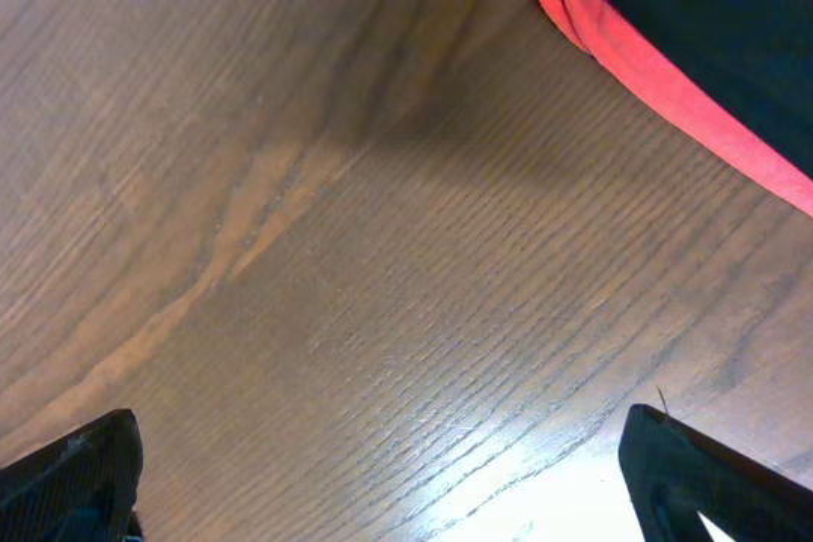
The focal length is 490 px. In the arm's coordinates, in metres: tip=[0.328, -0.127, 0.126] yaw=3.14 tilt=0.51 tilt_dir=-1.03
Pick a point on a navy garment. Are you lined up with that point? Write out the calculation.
Navy garment: at (767, 53)
Going straight down, the gripper lands at: (460, 344)
Offset right in the picture: about 0.118 m
Offset up in the picture: about 0.119 m
Picture right, in the arm's axes = (cos(yaw), sin(yaw)) = (cos(3.14), sin(3.14)) = (-1.000, 0.002)
Picture up, in the arm's axes = (-sin(yaw), cos(yaw)) = (-0.002, -1.000)
Move = offset right * picture right + offset up * picture up = 0.118 * (-1.000, 0.002) + 0.119 * (-0.002, -1.000) = (-0.118, -0.119) m
New position = tip + move = (0.328, -0.127) + (-0.118, -0.119) = (0.210, -0.246) m
Length of the move = sqrt((-0.118)^2 + (-0.119)^2) = 0.168 m
Lined up (within 0.02 m)? 0.168 >= 0.02, so no
